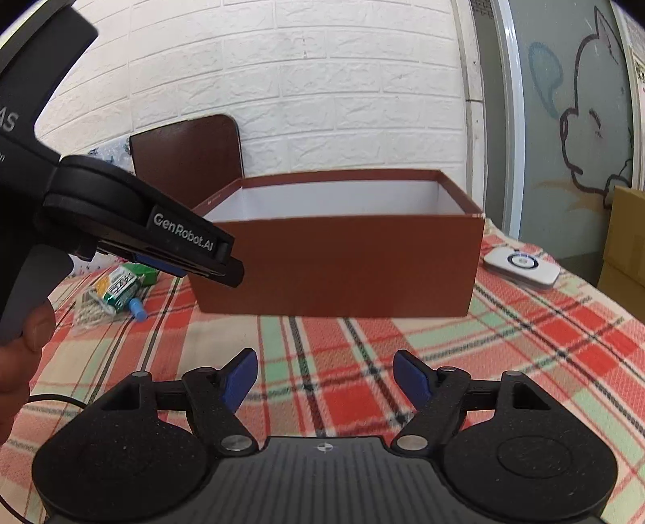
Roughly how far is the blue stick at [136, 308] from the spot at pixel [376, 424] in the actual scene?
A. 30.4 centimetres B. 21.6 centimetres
A
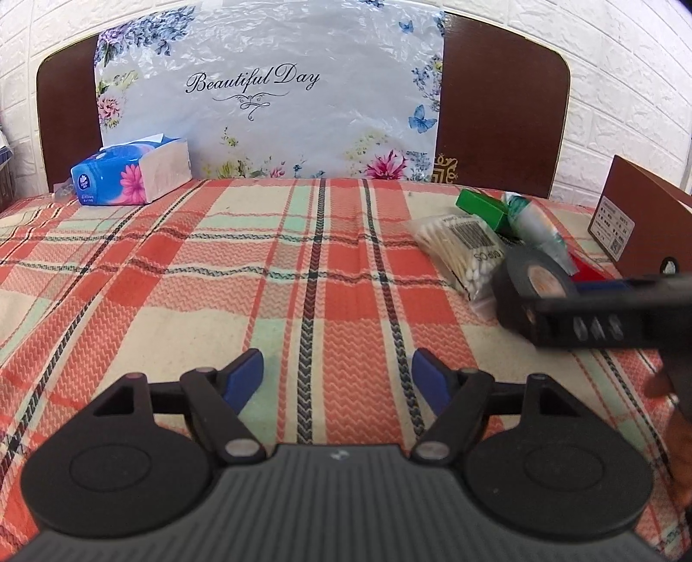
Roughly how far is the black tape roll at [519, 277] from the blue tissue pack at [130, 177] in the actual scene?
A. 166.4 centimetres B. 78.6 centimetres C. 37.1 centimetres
C
